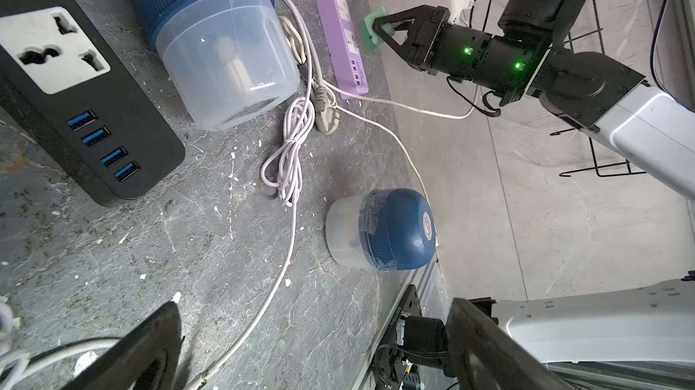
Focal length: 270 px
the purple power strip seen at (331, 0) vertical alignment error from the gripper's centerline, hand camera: 11.4 cm up
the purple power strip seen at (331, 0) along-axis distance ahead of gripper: 41.2 cm
